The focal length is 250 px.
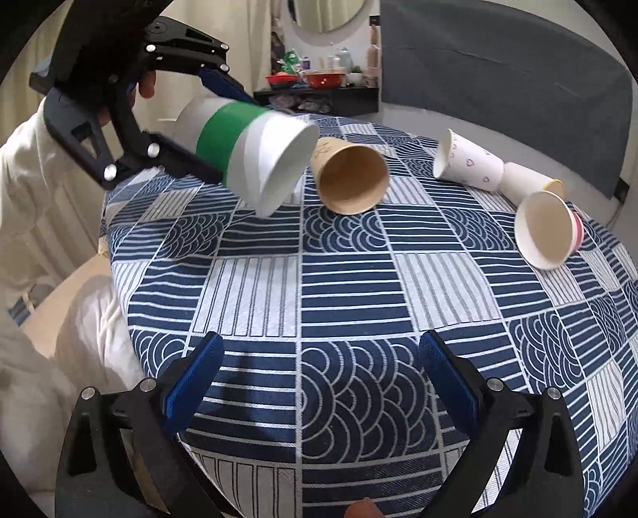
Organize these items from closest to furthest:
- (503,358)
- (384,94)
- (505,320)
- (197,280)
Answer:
(503,358) < (505,320) < (197,280) < (384,94)

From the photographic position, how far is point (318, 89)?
838 mm

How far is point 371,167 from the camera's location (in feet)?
0.755

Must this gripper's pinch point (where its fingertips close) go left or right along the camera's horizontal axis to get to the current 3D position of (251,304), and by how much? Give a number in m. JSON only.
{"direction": "left", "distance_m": 0.045}

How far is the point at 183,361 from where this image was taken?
82mm

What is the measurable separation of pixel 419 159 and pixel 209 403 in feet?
1.338

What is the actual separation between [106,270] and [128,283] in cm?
11.0

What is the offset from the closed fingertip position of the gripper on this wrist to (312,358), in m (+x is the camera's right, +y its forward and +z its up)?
(-0.004, 0.002, -0.016)

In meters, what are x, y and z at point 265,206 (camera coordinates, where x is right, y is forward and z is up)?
(-0.032, 0.145, 0.036)

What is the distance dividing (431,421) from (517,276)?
15.2cm

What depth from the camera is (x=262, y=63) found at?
3.446ft

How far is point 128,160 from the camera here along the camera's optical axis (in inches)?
3.66

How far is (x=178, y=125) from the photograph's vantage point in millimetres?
129

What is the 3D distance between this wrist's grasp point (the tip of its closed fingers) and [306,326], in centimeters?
2.0

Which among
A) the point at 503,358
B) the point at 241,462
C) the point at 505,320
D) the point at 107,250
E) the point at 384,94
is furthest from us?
the point at 384,94

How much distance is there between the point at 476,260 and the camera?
0.591 feet

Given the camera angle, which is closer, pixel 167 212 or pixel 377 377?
pixel 377 377

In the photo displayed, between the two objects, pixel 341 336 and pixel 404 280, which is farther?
pixel 404 280

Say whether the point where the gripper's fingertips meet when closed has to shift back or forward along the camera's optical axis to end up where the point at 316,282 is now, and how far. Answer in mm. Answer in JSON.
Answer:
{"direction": "forward", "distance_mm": 42}

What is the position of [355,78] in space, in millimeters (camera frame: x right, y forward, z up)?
(185, 915, 899)

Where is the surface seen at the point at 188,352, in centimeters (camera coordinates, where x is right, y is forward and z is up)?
(-8.1, 13.3, -5.5)

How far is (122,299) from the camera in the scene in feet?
0.540

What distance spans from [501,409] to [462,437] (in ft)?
0.206

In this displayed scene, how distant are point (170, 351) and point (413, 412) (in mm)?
150

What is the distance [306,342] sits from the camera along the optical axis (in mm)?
139

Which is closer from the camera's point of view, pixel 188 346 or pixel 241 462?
pixel 241 462

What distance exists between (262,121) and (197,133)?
45 millimetres
